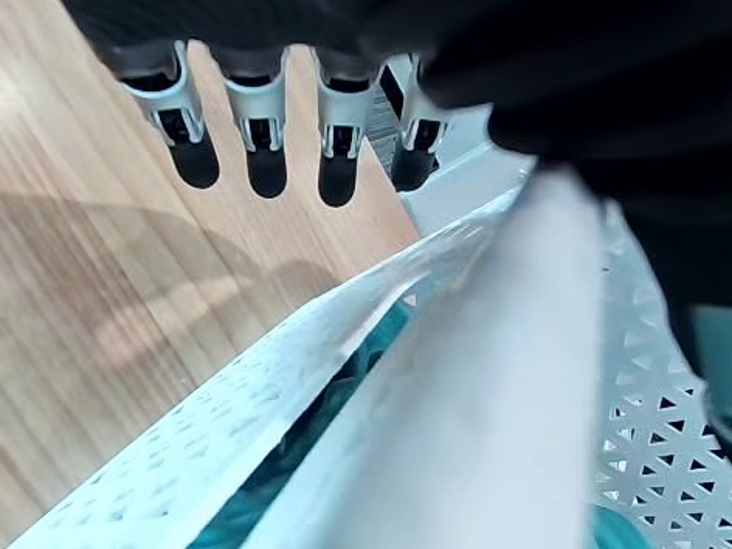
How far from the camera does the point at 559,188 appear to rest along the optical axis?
0.189 feet

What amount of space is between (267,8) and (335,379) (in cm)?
12.4

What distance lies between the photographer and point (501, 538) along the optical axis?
0.04 metres

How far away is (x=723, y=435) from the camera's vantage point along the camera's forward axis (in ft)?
0.23

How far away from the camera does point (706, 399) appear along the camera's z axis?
69mm

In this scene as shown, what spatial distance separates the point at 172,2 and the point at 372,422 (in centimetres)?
4.7

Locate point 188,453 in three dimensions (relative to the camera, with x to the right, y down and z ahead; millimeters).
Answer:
(-33, 34, 84)

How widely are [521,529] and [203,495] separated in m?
0.04

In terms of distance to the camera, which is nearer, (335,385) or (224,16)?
(224,16)

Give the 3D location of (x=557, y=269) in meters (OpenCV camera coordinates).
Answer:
(0.022, 0.000, 0.055)

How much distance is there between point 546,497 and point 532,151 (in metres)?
0.03

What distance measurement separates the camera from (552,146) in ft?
0.16

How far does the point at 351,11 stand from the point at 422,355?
0.04m

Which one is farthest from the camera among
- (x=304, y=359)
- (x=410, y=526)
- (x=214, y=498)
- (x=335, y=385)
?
(x=335, y=385)

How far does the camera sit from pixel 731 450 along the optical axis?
7.3 cm

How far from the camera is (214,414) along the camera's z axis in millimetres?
103

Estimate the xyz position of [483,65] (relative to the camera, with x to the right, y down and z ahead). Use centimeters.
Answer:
(1.1, -1.9, 4.6)

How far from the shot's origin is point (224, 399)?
116mm

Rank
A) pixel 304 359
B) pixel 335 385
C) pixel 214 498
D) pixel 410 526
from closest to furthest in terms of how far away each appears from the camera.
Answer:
pixel 410 526 < pixel 214 498 < pixel 304 359 < pixel 335 385

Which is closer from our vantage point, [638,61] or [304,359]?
[638,61]

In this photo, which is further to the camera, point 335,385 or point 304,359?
point 335,385

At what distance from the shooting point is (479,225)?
0.318 ft

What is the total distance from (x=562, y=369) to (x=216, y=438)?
6.3cm
